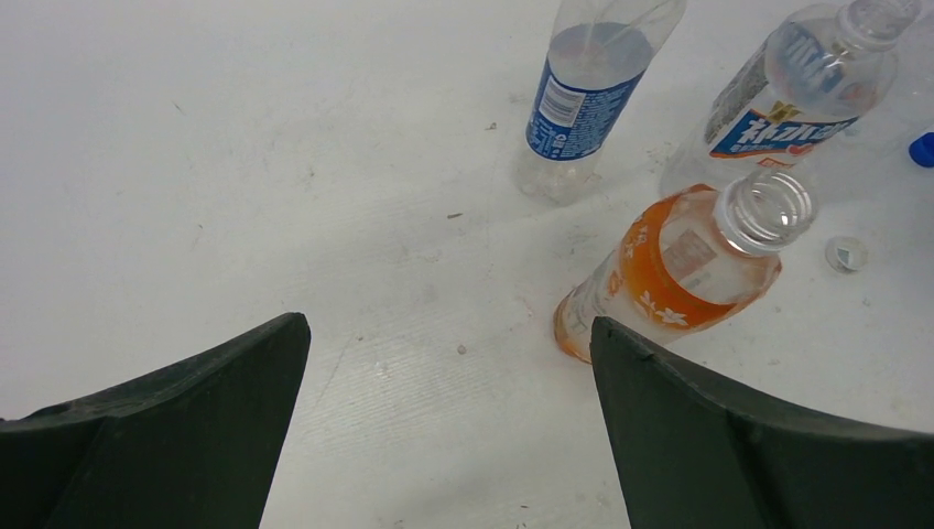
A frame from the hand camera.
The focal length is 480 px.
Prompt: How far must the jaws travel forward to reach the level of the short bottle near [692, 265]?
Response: It's 4.1 cm.

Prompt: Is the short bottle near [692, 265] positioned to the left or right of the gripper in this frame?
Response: Right!

